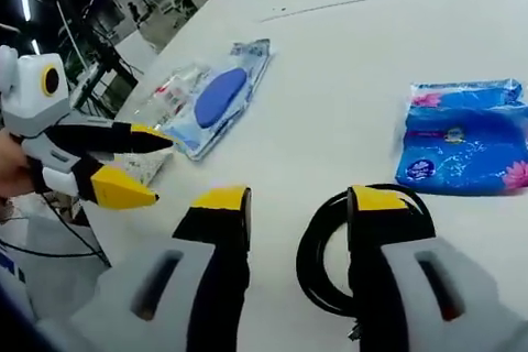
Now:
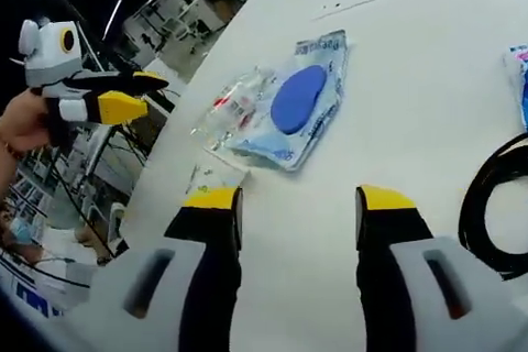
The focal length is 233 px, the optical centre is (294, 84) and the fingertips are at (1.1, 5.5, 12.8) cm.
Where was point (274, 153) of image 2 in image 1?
[185, 142]
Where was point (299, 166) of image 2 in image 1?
[201, 156]
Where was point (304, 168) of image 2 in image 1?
[205, 159]
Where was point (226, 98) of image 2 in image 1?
[163, 87]
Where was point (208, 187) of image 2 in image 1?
[136, 163]
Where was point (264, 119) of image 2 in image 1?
[190, 111]
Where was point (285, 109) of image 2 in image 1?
[205, 105]
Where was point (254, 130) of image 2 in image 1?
[180, 119]
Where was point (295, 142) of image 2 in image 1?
[204, 136]
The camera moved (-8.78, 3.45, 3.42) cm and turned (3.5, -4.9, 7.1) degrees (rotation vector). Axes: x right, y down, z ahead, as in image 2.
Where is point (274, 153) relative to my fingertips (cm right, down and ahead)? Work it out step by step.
Same point in image 1: (185, 142)
Lens distortion: too large to triangulate
Estimated depth: about 26.3 cm
Right of the camera: about -2.3 cm
Down from the camera: about 8.1 cm
Offset = (right, down, depth) - fingertips = (-2.3, 8.1, 26.3) - (1.1, 5.5, 12.8) = (-3.4, 2.6, 13.5) cm
Is that point where the fingertips would close? no
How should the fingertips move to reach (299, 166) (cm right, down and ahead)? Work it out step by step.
Same point in image 1: (201, 156)
Lens distortion: too large to triangulate
Estimated depth: about 24.2 cm
Right of the camera: about 0.6 cm
Down from the camera: about 8.9 cm
Offset = (right, down, depth) - fingertips = (0.6, 8.9, 24.2) - (1.1, 5.5, 12.8) = (-0.5, 3.4, 11.4) cm
Is that point where the fingertips would close? no
